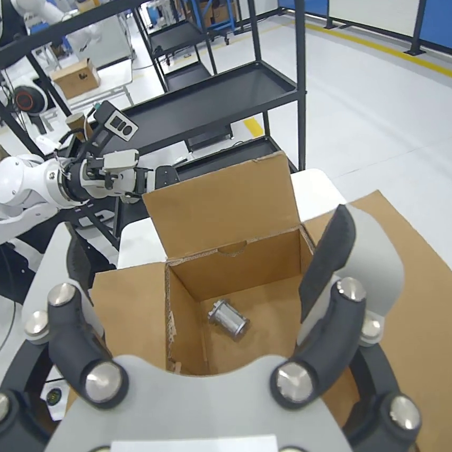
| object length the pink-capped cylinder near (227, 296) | Pink-capped cylinder not found |
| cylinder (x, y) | (228, 319) |
